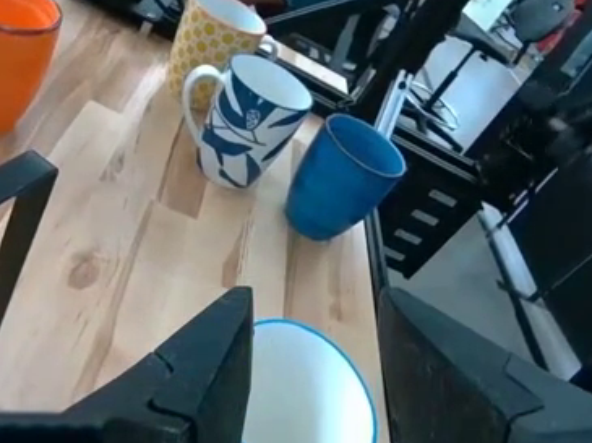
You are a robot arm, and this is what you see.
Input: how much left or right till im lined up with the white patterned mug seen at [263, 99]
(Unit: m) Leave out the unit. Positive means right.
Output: -0.022
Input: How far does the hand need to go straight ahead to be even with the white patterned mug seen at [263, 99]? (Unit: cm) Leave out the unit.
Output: 35.7
